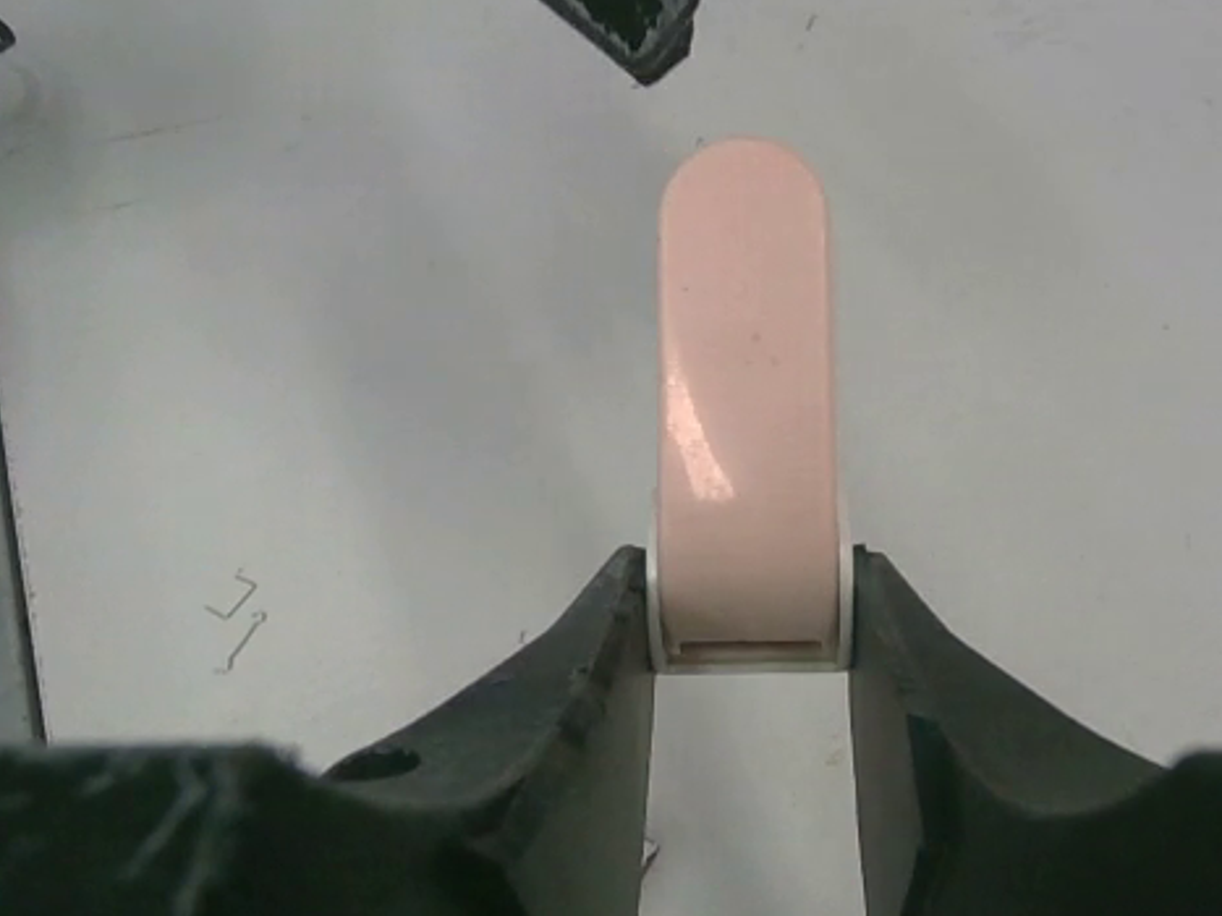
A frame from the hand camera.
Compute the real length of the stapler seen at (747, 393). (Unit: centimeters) around 6.6 cm
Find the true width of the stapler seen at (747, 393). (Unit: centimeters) around 2.1 cm
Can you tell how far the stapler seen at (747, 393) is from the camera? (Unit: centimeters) around 12.5 cm
